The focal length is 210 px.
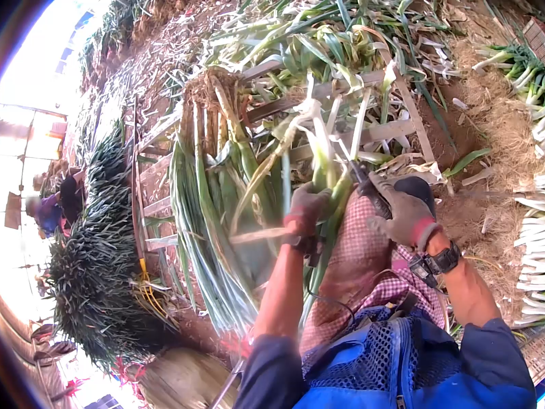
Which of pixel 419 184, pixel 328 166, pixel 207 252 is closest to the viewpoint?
pixel 419 184

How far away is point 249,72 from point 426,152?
61.9 centimetres

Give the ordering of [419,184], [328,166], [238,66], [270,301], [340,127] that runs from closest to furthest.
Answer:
[270,301] < [419,184] < [328,166] < [340,127] < [238,66]

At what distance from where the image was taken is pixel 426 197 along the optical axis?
1.149 feet

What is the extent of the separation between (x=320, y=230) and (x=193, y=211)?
0.37 metres

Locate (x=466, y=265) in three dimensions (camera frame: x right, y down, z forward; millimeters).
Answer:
(306, 100, 214)

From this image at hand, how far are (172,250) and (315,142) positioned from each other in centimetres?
105.3

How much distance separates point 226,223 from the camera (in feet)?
1.87

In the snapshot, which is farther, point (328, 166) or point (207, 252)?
point (207, 252)

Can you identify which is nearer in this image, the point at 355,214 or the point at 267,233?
the point at 355,214

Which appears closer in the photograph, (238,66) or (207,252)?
(207,252)

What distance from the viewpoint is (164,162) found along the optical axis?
2.556 ft

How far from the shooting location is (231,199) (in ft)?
1.89

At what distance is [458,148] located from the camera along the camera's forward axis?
58.2cm

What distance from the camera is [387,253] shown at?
0.39 m

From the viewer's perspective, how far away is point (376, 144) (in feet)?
2.31

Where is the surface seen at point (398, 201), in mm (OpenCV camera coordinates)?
(211, -5, 305)

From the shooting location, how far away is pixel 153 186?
1179 mm

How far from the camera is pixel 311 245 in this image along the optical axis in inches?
16.11

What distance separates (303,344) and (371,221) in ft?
0.99

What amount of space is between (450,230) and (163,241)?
1.16 metres

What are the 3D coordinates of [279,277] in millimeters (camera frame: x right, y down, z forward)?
(10, 128, 349)

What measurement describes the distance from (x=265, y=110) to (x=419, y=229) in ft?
1.76
